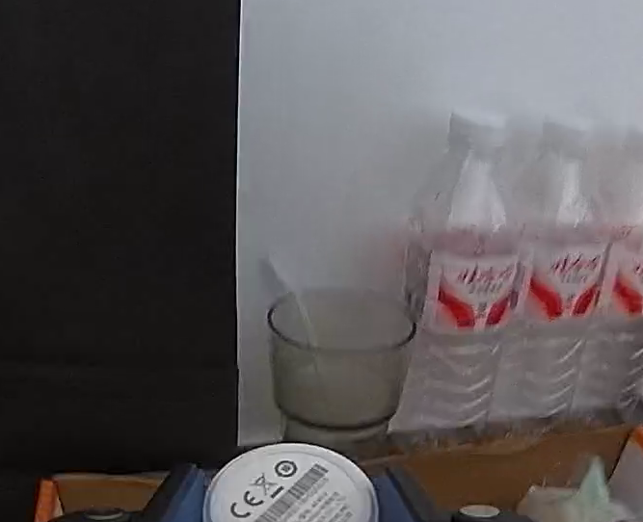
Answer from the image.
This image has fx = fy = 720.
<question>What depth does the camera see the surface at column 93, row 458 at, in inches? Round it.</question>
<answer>13 in</answer>
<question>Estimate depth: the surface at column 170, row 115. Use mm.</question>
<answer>279 mm</answer>
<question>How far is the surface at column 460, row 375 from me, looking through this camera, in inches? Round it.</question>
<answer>17 in</answer>
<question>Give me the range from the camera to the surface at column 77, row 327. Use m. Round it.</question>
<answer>0.31 m</answer>
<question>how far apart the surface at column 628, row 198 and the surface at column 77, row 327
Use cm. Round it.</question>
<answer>34 cm</answer>
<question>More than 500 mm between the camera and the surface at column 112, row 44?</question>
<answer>no</answer>
